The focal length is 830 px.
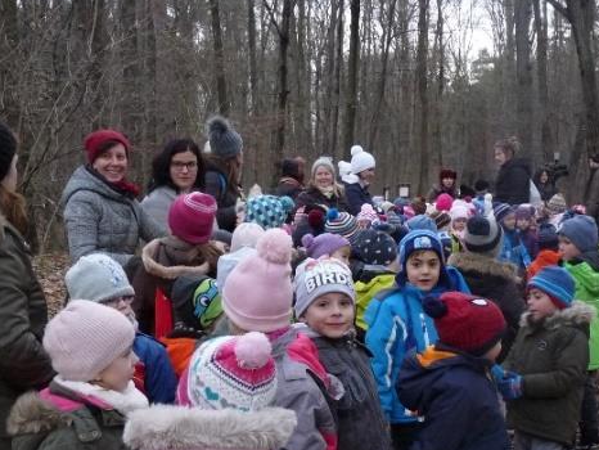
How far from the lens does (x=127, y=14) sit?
15.8m

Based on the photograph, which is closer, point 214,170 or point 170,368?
point 170,368

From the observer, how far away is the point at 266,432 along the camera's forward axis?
2.33 metres

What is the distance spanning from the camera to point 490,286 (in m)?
5.42

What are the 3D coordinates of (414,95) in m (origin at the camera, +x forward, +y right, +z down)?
(42.87, 5.92, -6.56)

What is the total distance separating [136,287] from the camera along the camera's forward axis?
185 inches

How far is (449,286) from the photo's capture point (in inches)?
183

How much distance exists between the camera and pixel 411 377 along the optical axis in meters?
3.52

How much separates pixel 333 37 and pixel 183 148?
2911 cm

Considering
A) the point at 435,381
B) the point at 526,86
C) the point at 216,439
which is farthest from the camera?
the point at 526,86

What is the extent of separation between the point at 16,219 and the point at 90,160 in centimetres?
168

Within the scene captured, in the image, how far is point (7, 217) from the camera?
124 inches

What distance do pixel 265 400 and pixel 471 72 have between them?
54.6 m

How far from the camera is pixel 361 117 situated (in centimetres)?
4039

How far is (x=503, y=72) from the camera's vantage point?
52.1 metres

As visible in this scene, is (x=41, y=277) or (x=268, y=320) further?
(x=41, y=277)

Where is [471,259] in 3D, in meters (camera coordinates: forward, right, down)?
(5.42, 1.13, 0.23)

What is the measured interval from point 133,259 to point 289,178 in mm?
4317

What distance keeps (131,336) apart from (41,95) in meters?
10.2

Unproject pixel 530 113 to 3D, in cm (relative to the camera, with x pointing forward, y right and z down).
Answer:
(3149, 877, -420)

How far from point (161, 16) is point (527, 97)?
18448 millimetres

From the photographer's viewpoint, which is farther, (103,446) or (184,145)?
(184,145)

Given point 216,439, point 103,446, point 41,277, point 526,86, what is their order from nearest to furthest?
point 216,439, point 103,446, point 41,277, point 526,86
